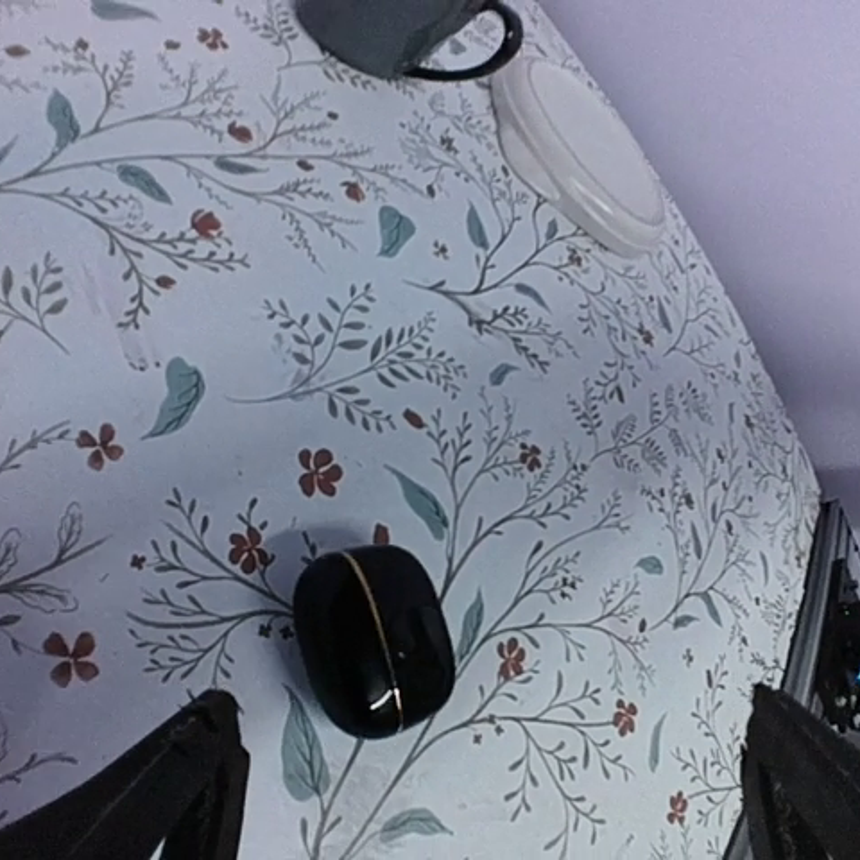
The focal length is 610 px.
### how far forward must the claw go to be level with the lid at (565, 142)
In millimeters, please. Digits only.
348

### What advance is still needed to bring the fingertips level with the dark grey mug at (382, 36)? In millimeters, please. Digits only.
258

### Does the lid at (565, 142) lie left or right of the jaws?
right

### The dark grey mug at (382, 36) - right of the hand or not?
no

